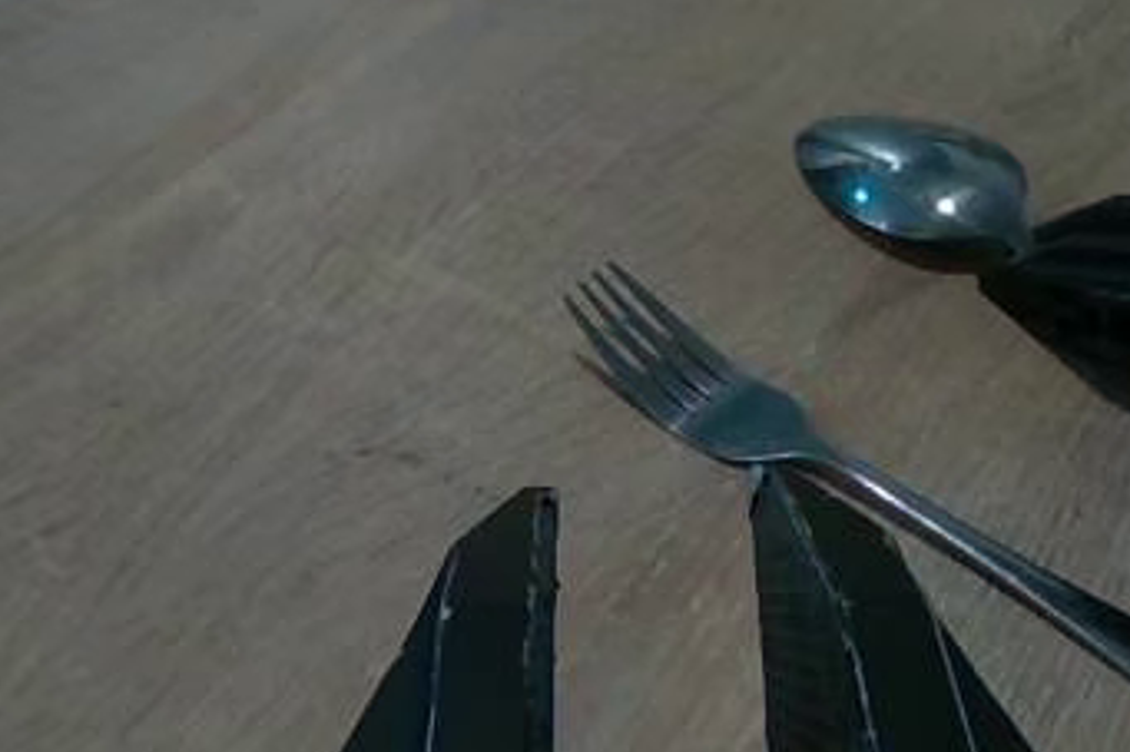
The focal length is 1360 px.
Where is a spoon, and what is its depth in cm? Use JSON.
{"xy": [926, 190], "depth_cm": 32.9}
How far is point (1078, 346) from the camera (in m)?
0.290
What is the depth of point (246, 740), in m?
0.228
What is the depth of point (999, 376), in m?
0.290
